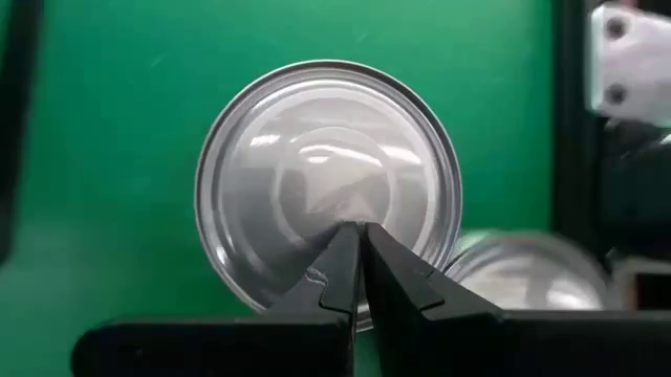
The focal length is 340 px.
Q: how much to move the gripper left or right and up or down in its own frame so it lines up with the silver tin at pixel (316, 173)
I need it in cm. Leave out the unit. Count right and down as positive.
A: [-1.6, -2.1]
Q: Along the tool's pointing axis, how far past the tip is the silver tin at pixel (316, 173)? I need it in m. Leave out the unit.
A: 0.011
